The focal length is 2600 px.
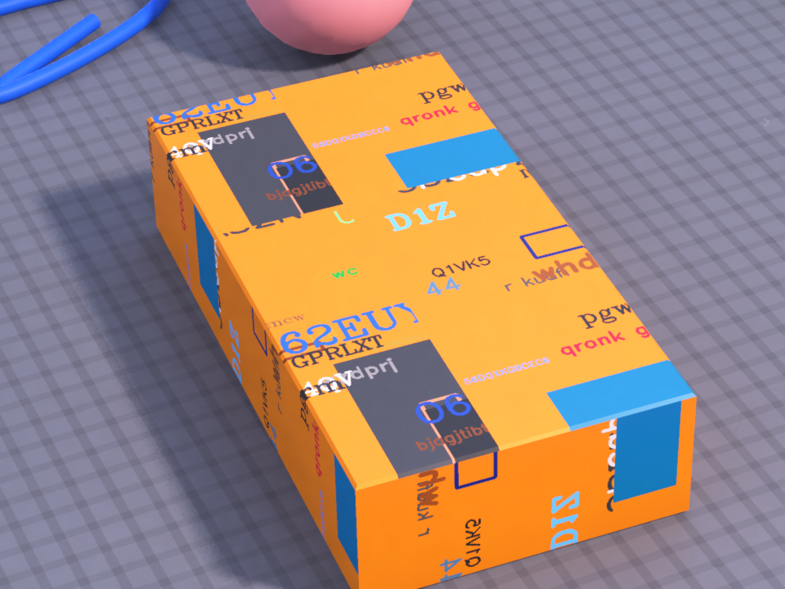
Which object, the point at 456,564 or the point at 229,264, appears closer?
the point at 456,564

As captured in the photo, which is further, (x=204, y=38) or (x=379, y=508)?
(x=204, y=38)

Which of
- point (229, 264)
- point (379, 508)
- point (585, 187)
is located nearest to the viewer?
point (379, 508)

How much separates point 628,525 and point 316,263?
104mm

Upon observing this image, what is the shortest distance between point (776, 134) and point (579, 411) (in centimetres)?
18.7

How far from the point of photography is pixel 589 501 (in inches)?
24.82

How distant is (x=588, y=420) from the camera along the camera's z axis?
0.615 m

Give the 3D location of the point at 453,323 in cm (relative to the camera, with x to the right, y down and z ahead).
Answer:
(1.5, 0.7, 64.5)

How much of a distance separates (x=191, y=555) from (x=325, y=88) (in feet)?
0.509

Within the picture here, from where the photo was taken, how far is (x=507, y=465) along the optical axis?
2.010 ft

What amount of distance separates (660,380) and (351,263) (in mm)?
89

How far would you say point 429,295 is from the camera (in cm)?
65.4

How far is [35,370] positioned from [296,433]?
91 millimetres

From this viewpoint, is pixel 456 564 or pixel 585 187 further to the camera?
pixel 585 187

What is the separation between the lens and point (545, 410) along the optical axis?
619 mm

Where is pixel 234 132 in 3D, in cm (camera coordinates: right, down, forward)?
(-4.3, -4.4, 71.3)

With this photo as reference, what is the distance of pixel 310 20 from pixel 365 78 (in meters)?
0.057

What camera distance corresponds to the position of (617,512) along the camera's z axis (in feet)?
2.088

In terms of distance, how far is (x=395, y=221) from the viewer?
2.229 ft

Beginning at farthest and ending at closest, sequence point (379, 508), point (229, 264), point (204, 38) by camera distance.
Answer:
1. point (204, 38)
2. point (229, 264)
3. point (379, 508)

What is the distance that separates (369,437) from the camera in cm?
61.2

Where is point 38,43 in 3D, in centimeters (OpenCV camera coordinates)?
(-11.2, -7.9, 82.2)

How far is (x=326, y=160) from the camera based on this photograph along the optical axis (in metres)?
0.701
